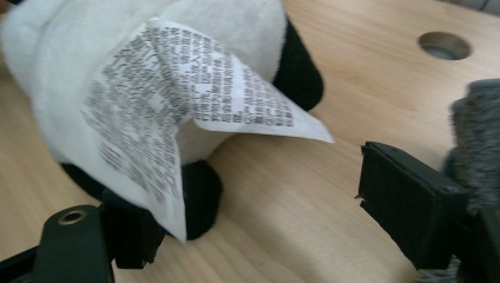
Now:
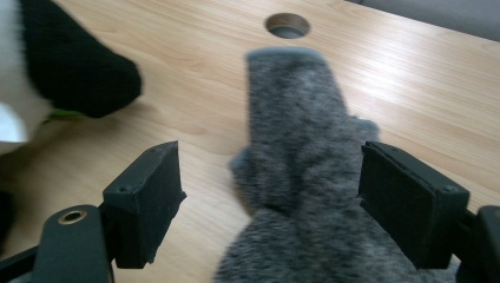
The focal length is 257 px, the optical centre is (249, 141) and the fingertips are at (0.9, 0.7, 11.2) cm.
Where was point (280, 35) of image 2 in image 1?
[435, 55]
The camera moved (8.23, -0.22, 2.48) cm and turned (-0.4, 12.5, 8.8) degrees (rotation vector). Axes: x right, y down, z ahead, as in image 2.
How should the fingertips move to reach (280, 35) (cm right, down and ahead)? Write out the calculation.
Same point in image 1: (435, 55)
Lens distortion: small
Corrected for the turn = (435, 55) rotated by (0.4, -12.5, -8.8) degrees = (348, 42)
Shift in x = 348 - 280 = 68 px
Pixels from centre = 348 - 249 = 99 px
Depth = (focal length · move right - pixels from centre · move ahead) / shift = (257 · 8.23 - 99 · 2.48) / 68 = (2115.11 - 245.52) / 68 = 1869.59 / 68 = 27.5 cm
Right of the camera = (x - centre x) · depth / focal length = (280 - 249) · 27.5 / 257 = 3.3 cm
Down from the camera = (y - centre y) · depth / focal length = (35 - 141) · 27.5 / 257 = -11.3 cm
From the fingertips = (right, down, depth) - fingertips = (3.3, -11.3, 27.5) - (0.9, 0.7, 11.2) = (2.4, -12.0, 16.3) cm
Between the fingers? no
